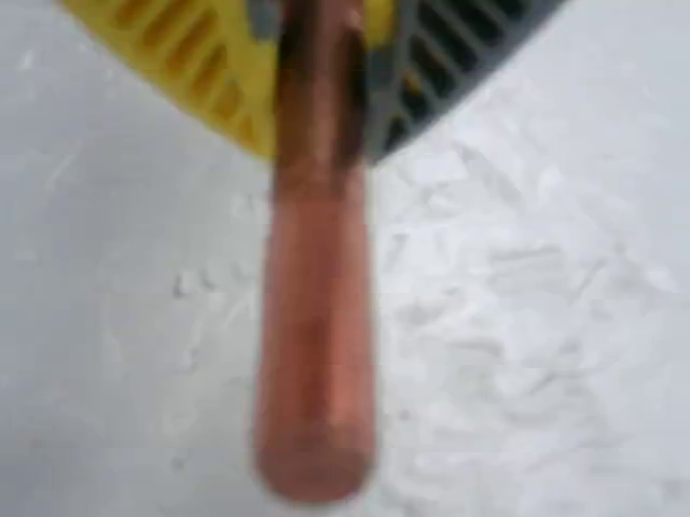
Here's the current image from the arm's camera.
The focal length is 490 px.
(1) Along the viewing direction, how far away is point x=553, y=32? Give it in m. Answer in JSON.
Solution: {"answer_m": 0.144}
(2) Depth to point x=221, y=149, please. Give it in m. Answer in JSON.
Solution: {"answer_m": 0.158}
(3) How much distance separates the camera from point x=522, y=63? Give it in m. Answer in JSON.
Solution: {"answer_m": 0.148}
(4) In three-dimensional space, how far apart are point x=522, y=63 and point x=553, y=32? Give it in m. Answer in JSON.
Solution: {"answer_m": 0.011}
